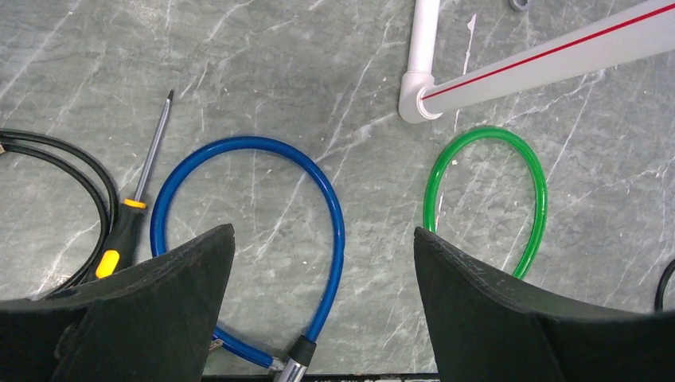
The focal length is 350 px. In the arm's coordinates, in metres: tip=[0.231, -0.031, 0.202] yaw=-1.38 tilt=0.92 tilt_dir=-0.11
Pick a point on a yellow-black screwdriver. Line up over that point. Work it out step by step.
Yellow-black screwdriver: pixel (120, 246)
Going straight down, the gripper lands at: (257, 206)
Offset right in the image ≈ -0.112 m
Offset up in the image ≈ -0.029 m
Image right, in the arm's axes = (cos(yaw), sin(yaw)) = (cos(-1.38), sin(-1.38)) = (0.190, -0.982)
Image up, in the arm's axes = (-sin(yaw), cos(yaw)) = (0.982, 0.190)
Move = offset right × image right + offset up × image up = -0.112 × (0.190, -0.982) + (-0.029) × (0.982, 0.190) = (-0.050, 0.104) m
Goal = tip + move = (0.231, -0.031) + (-0.050, 0.104) = (0.181, 0.073) m
Length of the move = √((-0.050)² + 0.104²) = 0.115 m
Lined up already (within 0.02 m)? 0.115 ≥ 0.02, so no
